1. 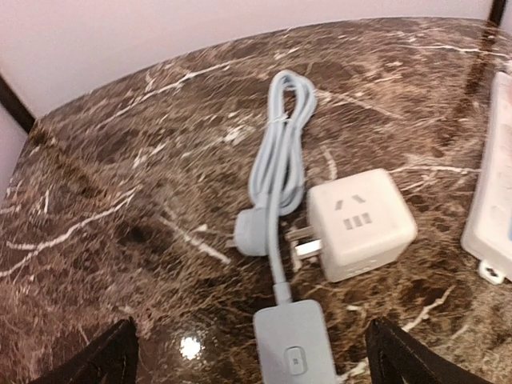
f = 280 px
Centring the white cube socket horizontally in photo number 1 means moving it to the left.
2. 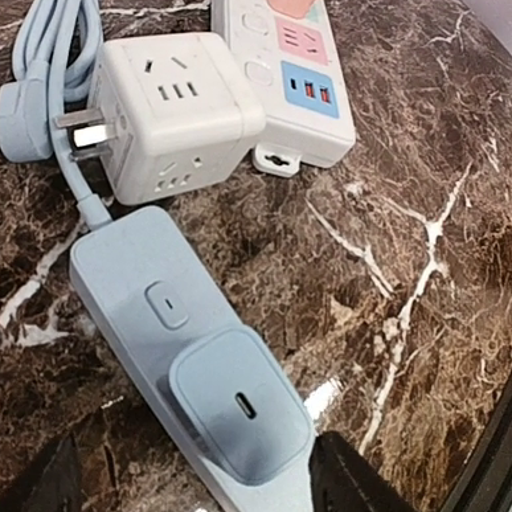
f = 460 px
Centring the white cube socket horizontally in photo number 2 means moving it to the right.
